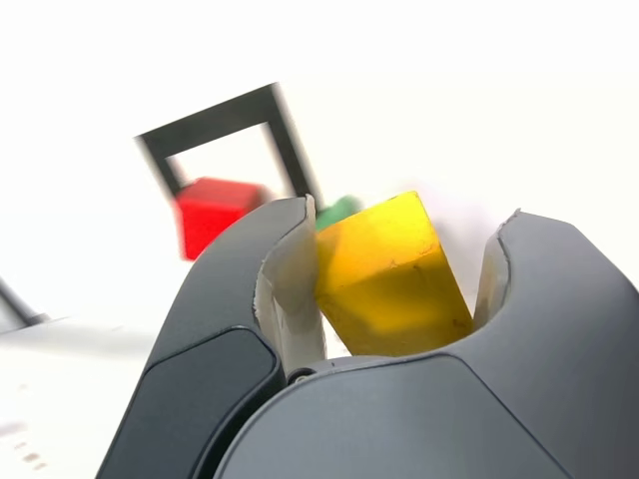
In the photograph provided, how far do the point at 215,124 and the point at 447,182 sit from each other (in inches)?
5.59

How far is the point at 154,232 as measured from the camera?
0.27 m

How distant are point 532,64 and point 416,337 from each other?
0.541 ft

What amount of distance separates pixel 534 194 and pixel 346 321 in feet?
0.56

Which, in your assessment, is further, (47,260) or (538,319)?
(47,260)

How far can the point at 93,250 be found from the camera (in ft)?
0.93

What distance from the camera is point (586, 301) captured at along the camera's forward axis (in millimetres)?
67

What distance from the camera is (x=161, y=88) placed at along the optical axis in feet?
0.73

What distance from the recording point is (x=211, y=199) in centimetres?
22.0

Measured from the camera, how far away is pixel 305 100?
0.715ft

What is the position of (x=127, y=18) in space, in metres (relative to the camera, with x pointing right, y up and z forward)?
(-0.102, 0.120, 0.208)

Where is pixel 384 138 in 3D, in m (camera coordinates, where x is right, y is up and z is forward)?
(0.039, 0.058, 0.223)

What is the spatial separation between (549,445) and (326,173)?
0.20 metres

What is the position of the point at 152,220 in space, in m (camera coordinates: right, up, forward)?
(-0.112, 0.014, 0.265)

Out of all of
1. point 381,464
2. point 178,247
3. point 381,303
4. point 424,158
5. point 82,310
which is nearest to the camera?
point 381,464

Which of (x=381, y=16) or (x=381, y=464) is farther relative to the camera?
(x=381, y=16)

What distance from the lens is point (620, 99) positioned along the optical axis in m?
0.20

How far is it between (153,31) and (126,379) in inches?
11.28

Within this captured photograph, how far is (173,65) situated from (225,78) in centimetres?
3.0

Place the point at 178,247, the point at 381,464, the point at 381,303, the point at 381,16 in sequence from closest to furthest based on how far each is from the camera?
the point at 381,464, the point at 381,303, the point at 381,16, the point at 178,247

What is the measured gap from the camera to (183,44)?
21.1 cm

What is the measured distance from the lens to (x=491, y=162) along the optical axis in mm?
223

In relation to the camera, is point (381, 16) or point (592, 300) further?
point (381, 16)
